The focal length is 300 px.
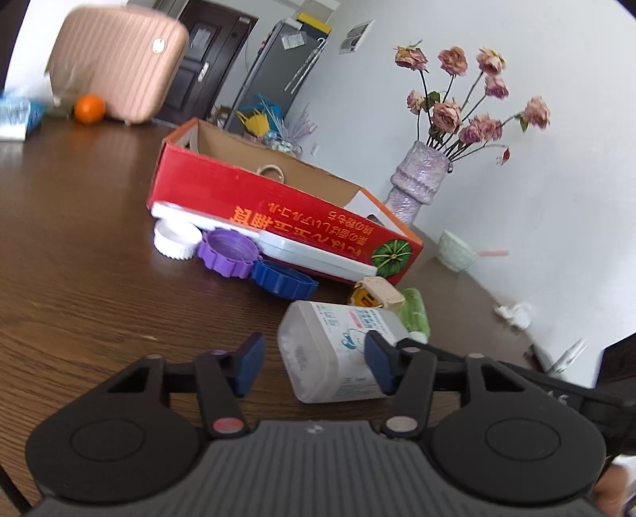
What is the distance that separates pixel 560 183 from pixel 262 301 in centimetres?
78.3

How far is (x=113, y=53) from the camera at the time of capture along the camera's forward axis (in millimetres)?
349

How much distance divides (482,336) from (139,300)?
0.44 meters

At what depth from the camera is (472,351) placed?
1.104 ft

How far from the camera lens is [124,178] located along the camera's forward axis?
0.908 feet

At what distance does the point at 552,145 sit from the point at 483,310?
0.53 m

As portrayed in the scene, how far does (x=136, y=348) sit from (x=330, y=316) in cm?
11.1

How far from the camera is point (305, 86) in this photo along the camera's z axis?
2544 mm

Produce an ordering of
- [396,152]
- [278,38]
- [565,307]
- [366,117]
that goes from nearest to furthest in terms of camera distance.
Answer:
1. [565,307]
2. [396,152]
3. [366,117]
4. [278,38]

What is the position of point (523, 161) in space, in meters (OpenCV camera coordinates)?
(0.591, -0.298, 0.656)

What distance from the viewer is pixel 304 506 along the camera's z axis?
0.04 meters

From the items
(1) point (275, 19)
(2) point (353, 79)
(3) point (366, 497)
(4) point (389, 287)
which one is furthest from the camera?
(1) point (275, 19)

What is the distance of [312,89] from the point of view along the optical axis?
7.688 ft

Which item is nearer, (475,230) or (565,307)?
(565,307)

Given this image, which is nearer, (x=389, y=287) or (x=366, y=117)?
(x=389, y=287)

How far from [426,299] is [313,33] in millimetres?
3151

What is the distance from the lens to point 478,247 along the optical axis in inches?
29.92

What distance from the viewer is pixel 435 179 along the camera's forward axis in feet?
2.36

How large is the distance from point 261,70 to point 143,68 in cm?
260.9

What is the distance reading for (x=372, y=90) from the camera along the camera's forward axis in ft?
4.87

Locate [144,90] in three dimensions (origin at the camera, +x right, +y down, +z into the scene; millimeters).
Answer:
(-328, -335, 426)

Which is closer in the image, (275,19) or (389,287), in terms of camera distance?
(389,287)

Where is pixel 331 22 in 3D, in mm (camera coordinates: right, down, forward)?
(179, -2761, 2521)
